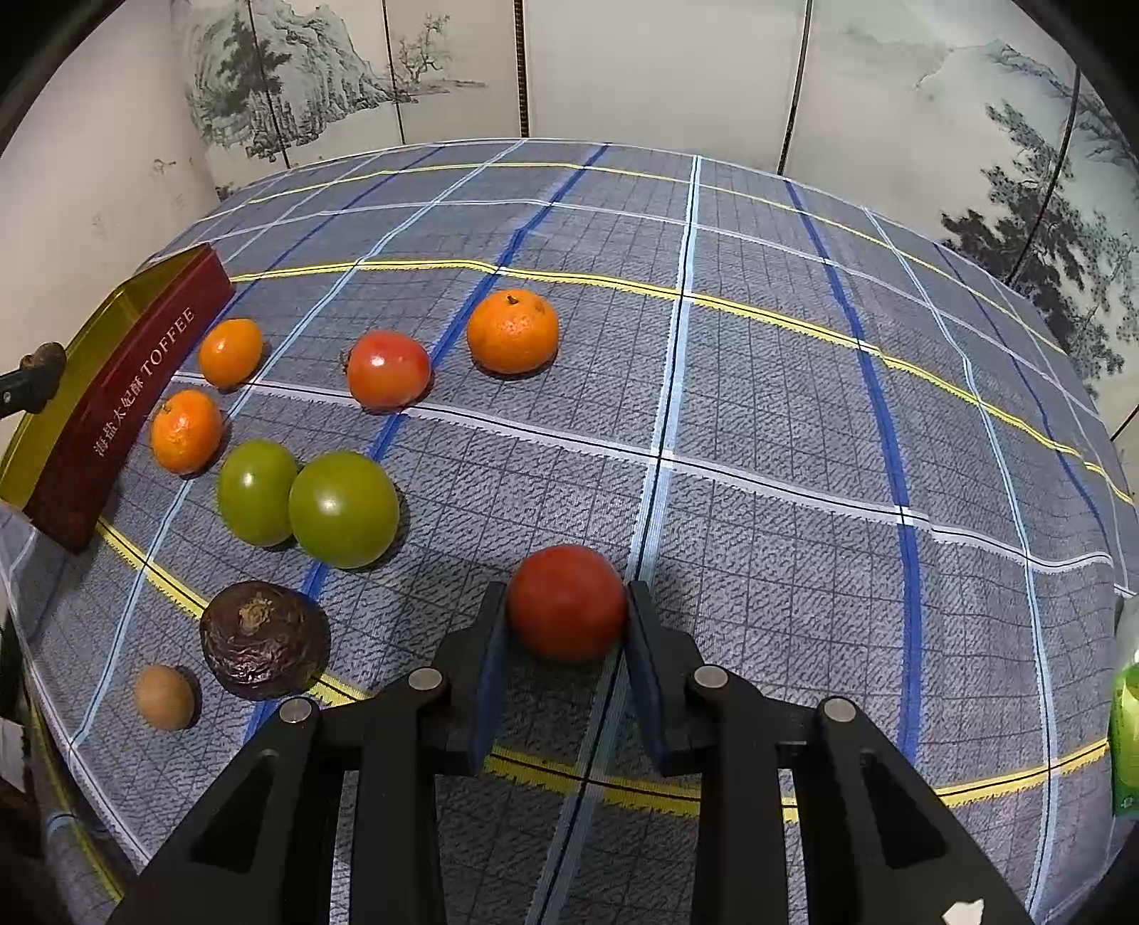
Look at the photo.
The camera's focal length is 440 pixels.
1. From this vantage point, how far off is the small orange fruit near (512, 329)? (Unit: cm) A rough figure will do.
The depth is 16 centimeters.
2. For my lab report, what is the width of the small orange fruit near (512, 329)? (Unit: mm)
37 millimeters
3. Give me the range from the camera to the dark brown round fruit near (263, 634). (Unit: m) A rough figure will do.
0.10 meters.
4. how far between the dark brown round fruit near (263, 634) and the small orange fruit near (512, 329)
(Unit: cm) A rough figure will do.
The distance is about 14 centimeters.
